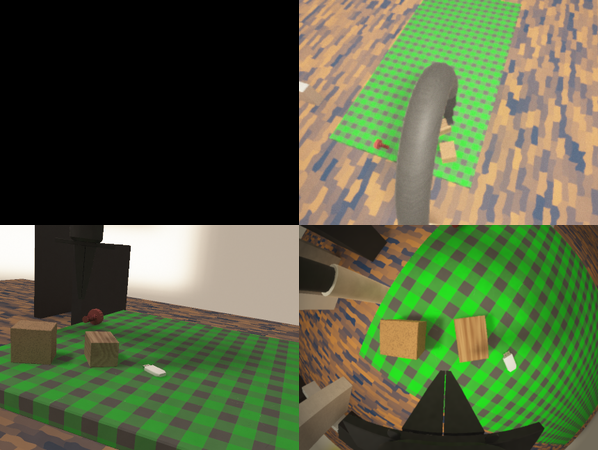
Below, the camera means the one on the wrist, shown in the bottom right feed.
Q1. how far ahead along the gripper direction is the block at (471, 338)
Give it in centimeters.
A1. Still 6.5 cm.

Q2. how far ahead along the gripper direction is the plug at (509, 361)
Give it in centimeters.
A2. Still 10.0 cm.

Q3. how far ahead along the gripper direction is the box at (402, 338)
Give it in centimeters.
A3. Still 5.4 cm.

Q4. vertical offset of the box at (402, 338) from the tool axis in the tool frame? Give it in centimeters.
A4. 2.8 cm up.

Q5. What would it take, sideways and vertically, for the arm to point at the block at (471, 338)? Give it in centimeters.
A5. 3.7 cm right and 2.7 cm up should do it.

